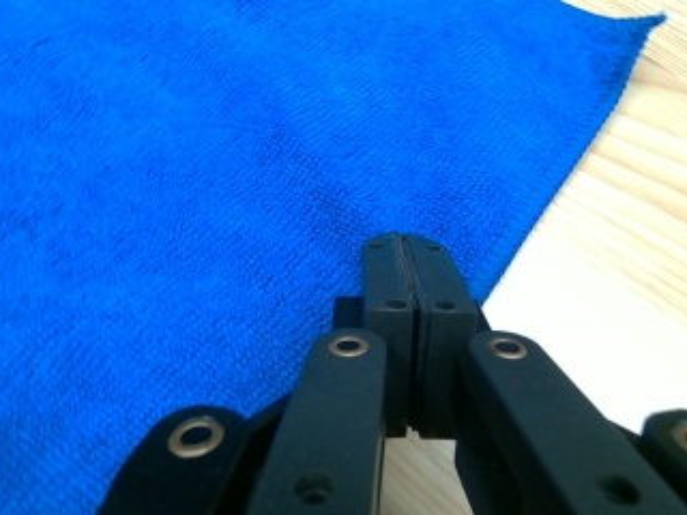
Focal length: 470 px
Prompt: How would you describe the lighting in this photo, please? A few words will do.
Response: Bright, with a washed-out area on the right

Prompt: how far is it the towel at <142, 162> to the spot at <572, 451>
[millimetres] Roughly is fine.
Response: Roughly 126 mm.

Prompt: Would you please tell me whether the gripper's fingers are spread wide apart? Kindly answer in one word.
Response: No

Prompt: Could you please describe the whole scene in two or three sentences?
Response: A bright blue, textured cloth is spread over a light wooden surface, with its edge running diagonally down the right side. A black gripper with metal-ringed joints reaches in from the bottom, its two fingers closed together near the edge of the cloth. A bright white area lies on the right, between the cloth and the visible wood grain.

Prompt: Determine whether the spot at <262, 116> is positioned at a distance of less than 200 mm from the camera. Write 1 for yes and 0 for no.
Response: 1

